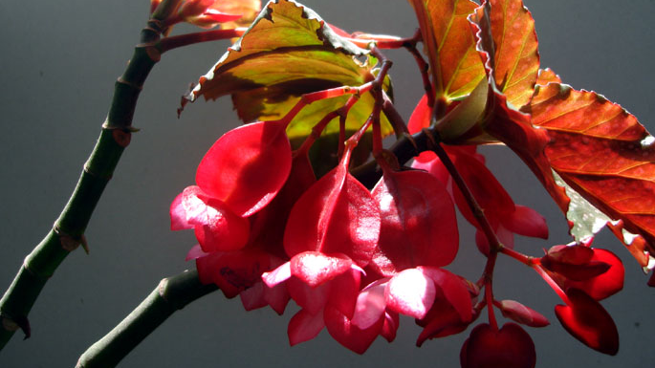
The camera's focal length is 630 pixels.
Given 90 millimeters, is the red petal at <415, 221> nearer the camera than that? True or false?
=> False.
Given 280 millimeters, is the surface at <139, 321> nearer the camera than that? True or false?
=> True.
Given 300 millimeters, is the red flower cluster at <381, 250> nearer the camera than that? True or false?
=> True.
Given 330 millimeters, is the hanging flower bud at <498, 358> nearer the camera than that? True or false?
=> True.
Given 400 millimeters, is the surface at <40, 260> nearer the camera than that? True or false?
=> True.
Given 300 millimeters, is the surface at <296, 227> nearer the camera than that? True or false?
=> True.
